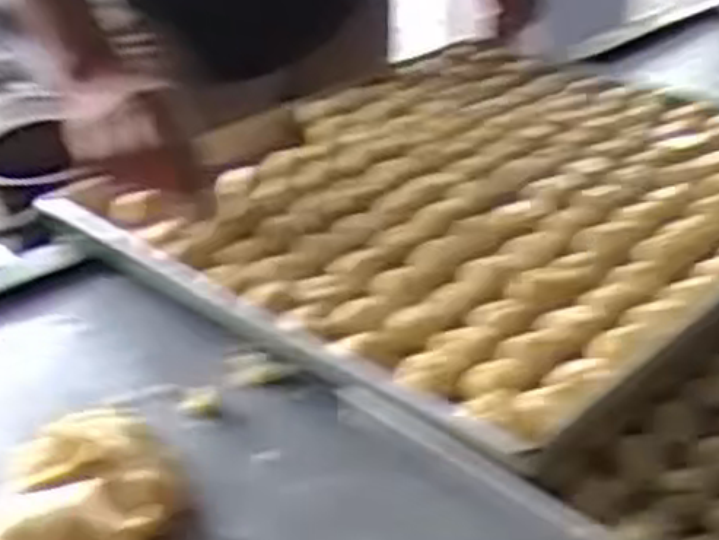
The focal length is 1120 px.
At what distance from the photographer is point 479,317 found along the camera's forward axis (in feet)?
2.43

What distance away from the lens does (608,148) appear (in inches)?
36.53

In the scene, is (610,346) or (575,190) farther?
(575,190)

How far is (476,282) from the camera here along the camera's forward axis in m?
0.79

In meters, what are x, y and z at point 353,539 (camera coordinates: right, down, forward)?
(-0.004, 0.160, 0.667)

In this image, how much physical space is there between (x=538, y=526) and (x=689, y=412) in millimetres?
143

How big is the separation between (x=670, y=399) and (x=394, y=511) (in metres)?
0.20

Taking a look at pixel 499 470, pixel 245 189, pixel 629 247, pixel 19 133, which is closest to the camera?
pixel 499 470

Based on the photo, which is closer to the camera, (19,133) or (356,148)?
(356,148)

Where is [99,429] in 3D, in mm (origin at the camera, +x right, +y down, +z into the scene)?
(-156, 98, 706)

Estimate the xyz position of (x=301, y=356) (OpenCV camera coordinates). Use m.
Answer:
(-0.037, 0.057, 0.748)

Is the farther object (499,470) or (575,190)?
(575,190)

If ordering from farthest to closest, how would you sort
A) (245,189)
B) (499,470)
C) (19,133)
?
(19,133), (245,189), (499,470)

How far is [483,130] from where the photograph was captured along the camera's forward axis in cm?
98.3

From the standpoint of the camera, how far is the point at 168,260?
0.84m

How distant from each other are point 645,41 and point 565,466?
68.3 centimetres

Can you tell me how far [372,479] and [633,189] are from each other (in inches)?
13.05

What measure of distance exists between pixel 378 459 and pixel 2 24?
231.0cm

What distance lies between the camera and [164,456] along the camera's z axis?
0.69 meters

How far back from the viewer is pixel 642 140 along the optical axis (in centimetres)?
93.0

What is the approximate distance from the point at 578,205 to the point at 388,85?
0.29 m

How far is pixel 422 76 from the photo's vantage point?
3.599 ft

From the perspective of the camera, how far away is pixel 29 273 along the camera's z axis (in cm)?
92.6
